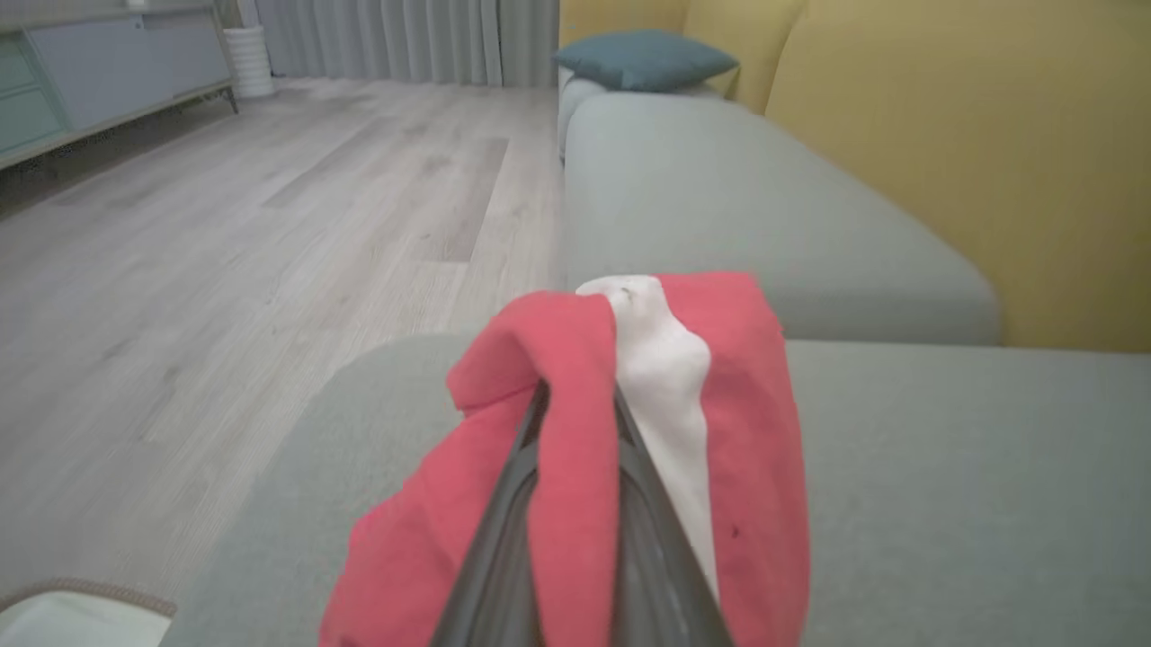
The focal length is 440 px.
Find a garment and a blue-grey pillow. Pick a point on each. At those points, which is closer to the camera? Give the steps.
Garment: at (673, 335), depth ≈ 11.9 cm
Blue-grey pillow: at (641, 61), depth ≈ 136.4 cm
Compare the depths: 11.9 < 136.4
Closer: garment
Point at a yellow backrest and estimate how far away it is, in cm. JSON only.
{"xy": [973, 101], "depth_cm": 65.7}
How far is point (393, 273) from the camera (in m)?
1.12
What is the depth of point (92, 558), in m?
0.54
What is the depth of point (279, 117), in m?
2.24
